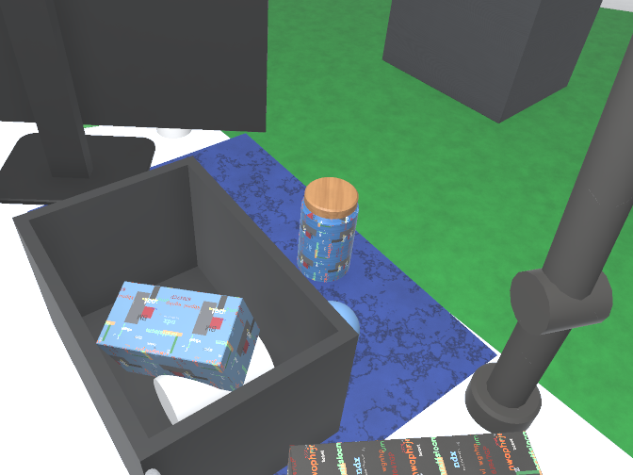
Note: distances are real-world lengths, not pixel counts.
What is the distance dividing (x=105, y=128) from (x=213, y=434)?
0.690 metres

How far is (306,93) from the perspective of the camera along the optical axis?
255.0cm

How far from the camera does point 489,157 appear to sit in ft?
7.540

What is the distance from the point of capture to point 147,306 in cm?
54.8

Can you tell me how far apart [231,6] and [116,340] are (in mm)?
434

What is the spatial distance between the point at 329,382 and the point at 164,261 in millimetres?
301

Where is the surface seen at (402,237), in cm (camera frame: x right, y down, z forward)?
(28.5, -0.2, 193.3)

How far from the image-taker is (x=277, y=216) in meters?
0.852

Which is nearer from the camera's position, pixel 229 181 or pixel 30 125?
pixel 229 181

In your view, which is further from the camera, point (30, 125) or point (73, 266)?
point (30, 125)

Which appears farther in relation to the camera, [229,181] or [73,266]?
[229,181]

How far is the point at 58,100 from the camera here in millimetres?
773

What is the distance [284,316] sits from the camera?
1.925ft

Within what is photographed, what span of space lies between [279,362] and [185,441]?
23.0 cm

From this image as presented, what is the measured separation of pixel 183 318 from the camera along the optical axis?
1.756 ft

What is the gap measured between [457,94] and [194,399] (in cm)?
228.9

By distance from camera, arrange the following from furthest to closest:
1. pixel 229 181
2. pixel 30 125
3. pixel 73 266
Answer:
1. pixel 30 125
2. pixel 229 181
3. pixel 73 266

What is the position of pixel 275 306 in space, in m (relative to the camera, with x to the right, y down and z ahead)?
(-0.042, 0.071, 0.596)

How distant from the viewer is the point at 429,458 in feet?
1.440

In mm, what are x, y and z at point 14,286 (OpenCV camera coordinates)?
(-381, 61, 721)

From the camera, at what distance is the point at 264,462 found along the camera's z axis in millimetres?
543

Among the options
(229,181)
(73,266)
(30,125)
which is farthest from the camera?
(30,125)

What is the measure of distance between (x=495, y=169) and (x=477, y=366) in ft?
5.533
